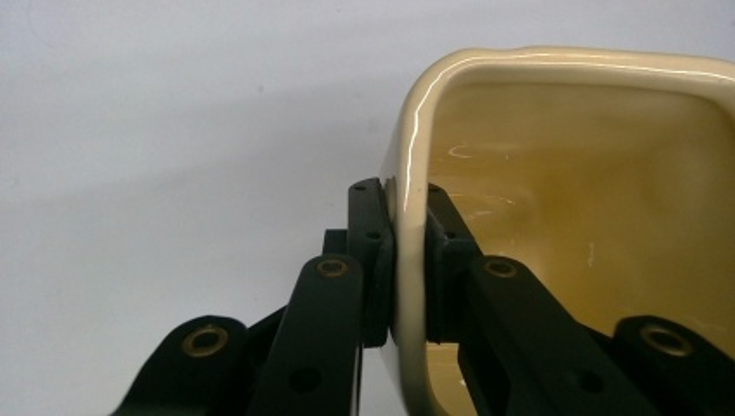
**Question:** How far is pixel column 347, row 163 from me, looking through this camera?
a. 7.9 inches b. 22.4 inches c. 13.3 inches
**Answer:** a. 7.9 inches

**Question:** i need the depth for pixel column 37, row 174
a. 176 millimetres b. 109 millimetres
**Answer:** a. 176 millimetres

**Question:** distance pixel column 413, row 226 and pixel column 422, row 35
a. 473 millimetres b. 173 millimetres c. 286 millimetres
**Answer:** b. 173 millimetres

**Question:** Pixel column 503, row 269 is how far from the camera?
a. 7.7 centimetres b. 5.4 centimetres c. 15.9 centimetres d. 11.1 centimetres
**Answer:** a. 7.7 centimetres

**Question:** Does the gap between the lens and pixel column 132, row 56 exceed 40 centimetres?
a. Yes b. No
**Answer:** b. No

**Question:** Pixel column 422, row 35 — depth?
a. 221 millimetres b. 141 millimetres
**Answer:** a. 221 millimetres

